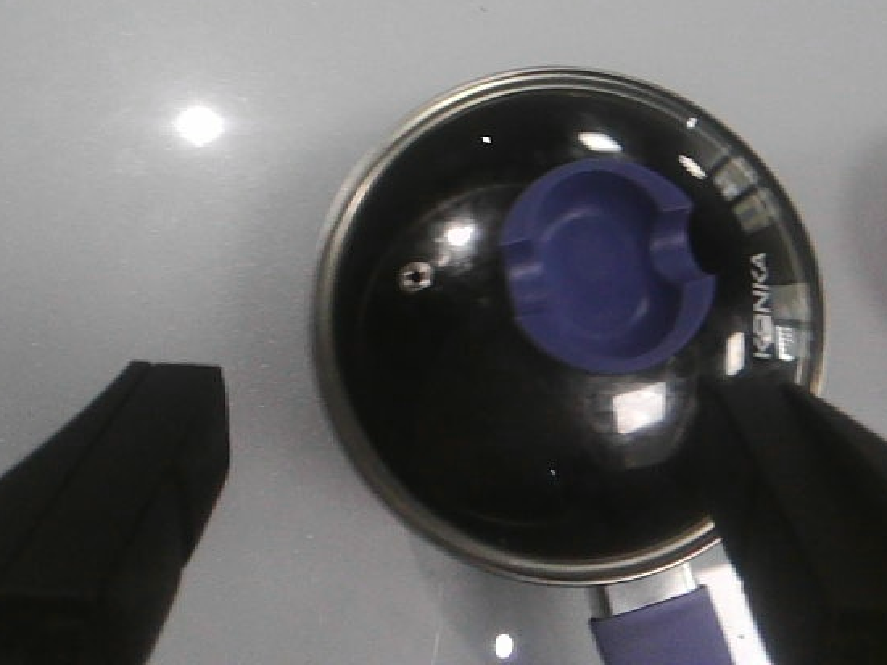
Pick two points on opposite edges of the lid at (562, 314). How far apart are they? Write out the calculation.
Real size ≈ 16.5 cm
Edge pixels: (421, 529), (698, 110)
Size in pixels = √((698 - 421)² + (529 - 110)²) = 502 px
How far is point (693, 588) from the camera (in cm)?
25.0
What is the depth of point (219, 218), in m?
0.35
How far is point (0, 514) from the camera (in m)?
0.08
